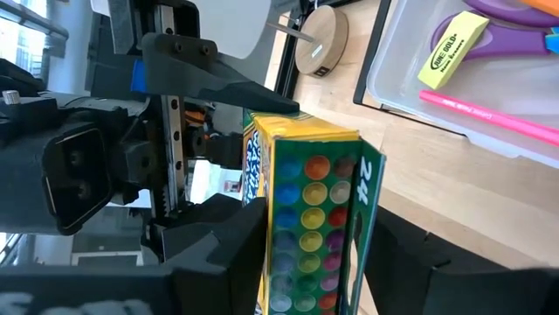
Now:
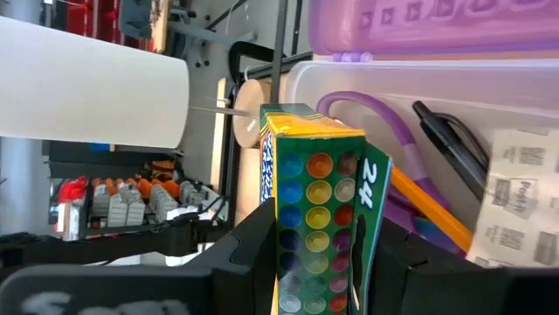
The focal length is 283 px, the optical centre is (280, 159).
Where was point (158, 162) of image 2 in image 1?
[190, 112]
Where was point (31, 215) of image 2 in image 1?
hidden
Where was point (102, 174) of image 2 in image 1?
hidden
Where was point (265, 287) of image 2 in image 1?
on the gripper
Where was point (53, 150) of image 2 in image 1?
[95, 85]
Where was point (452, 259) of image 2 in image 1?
on the gripper
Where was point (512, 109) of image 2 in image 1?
out of view
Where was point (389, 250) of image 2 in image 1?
on the gripper
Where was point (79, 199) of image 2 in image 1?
hidden
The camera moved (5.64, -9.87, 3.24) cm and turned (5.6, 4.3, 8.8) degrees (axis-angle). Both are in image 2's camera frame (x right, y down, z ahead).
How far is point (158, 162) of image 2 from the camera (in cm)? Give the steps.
Same point in image 1: (190, 112)
Lens distortion: small
With the camera's turn undone = (190, 112) rotated by (-5.6, -4.3, -8.8) degrees = (163, 155)
Parallax in y = 155 − 162 = -7 px, too small to triangulate
Depth ≈ 404.5 cm
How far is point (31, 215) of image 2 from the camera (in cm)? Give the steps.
Same point in image 1: hidden, so can't triangulate
Depth ≈ 424.3 cm
